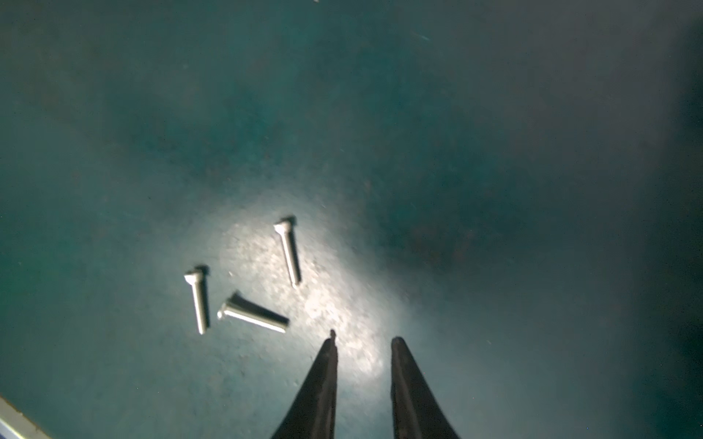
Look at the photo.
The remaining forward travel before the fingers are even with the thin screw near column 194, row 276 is 47 millimetres.
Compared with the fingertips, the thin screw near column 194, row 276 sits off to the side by 92 millimetres to the left.
